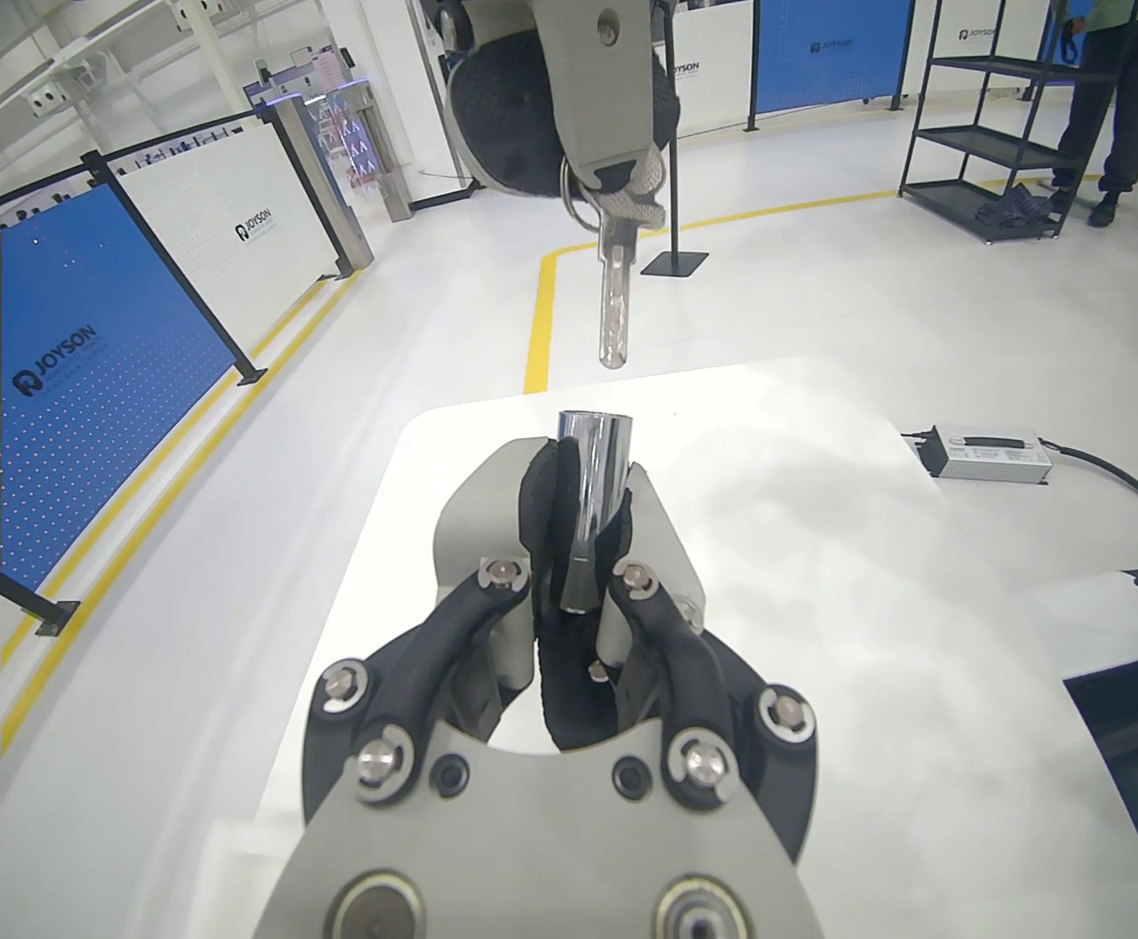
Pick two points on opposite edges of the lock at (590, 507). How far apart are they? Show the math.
True span ≈ 4.8 cm
Opposite edges: (584, 612), (596, 412)
Apparent span = √((596 − 584)² + (612 − 412)²) = 200 px
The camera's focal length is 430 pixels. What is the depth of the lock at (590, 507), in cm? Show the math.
Distance from the camera = focal length × true span / apparent span = 430 × 4.8 / 200 = 10.3 cm
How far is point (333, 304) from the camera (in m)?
3.093
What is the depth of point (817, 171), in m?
2.973
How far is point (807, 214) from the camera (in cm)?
248.7
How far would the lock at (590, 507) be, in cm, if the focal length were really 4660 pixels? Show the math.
Distance from the camera = focal length × true span / apparent span = 4660 × 4.8 / 200 = 111.8 cm
